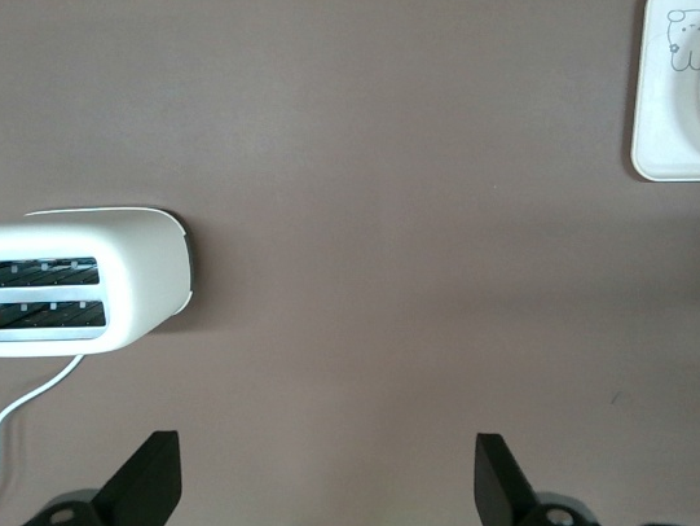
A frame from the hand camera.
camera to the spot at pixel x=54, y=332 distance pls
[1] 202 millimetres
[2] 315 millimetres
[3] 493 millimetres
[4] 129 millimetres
3
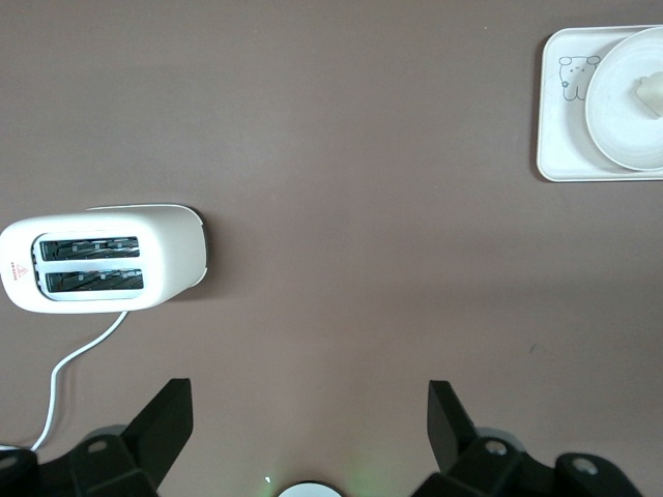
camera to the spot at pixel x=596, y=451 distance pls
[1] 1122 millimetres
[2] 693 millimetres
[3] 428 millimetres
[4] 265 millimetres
2
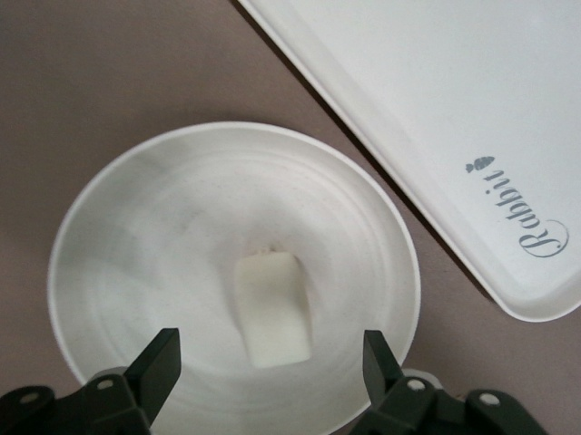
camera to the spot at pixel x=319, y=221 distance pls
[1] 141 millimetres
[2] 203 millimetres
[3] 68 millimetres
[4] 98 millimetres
2
